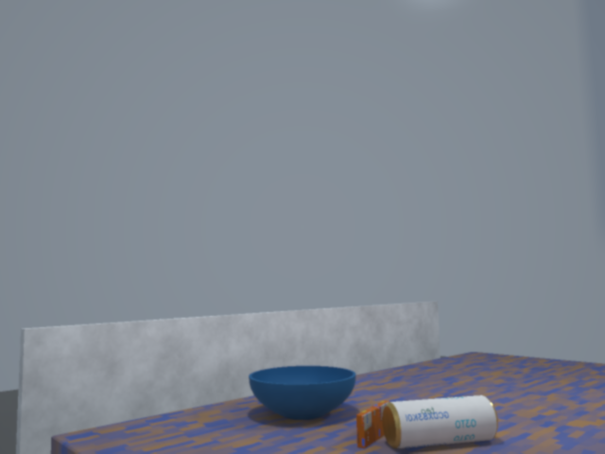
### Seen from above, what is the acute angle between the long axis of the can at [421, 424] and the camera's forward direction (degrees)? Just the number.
78

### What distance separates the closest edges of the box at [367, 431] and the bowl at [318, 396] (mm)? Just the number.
61

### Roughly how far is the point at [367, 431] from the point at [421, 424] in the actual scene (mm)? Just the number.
67

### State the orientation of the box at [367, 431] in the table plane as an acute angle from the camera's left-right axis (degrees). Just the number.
59

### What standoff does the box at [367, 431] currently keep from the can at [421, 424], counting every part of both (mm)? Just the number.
10

